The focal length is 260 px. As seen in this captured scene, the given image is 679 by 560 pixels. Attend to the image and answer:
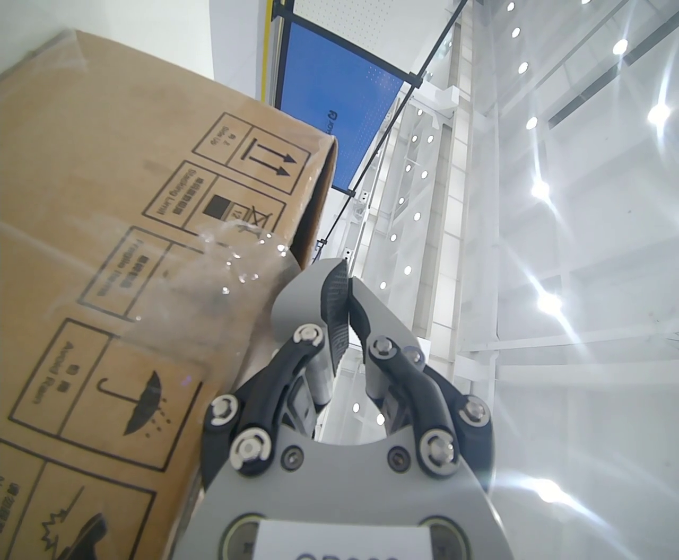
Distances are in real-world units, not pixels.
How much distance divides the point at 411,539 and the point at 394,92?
2.504 m

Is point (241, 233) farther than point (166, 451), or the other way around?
point (241, 233)

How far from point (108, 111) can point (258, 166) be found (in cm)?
7.2

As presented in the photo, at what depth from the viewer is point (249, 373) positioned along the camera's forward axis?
0.316 ft

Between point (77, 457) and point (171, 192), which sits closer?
point (77, 457)

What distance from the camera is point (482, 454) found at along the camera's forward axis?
0.202 ft

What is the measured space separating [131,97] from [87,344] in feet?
0.388

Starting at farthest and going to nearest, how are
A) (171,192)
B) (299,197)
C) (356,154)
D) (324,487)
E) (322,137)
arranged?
(356,154)
(322,137)
(299,197)
(171,192)
(324,487)

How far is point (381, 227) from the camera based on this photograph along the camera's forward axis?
7.192m

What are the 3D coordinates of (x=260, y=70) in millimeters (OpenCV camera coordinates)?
(-656, -1593, 1844)

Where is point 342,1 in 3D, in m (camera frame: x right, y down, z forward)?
(-0.030, -1.835, 1.543)

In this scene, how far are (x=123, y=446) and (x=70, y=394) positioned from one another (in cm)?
2.2

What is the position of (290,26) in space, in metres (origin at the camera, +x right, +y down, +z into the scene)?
(-0.412, -1.853, 1.736)

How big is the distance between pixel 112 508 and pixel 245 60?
2228mm

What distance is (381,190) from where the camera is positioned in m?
7.240

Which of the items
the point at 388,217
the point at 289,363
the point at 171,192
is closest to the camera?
the point at 289,363

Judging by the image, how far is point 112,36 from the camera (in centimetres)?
14.4

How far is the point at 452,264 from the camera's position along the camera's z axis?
17.881ft

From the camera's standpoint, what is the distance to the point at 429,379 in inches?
2.94

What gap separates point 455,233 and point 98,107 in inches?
238.60

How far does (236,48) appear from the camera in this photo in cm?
142.9

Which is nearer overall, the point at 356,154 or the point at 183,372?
the point at 183,372

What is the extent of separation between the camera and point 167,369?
8.1 cm
